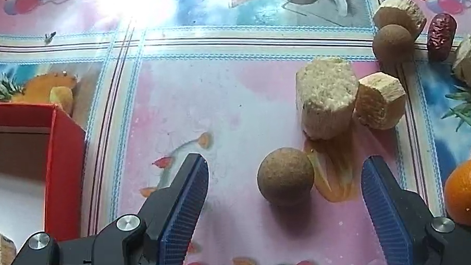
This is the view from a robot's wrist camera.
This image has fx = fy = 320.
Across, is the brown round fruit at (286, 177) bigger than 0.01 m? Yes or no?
yes
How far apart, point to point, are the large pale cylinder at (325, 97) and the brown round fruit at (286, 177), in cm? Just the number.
3.5
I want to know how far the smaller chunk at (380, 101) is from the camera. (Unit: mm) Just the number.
133
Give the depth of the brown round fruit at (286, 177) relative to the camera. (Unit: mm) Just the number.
118
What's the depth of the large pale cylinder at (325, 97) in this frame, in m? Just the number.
0.127
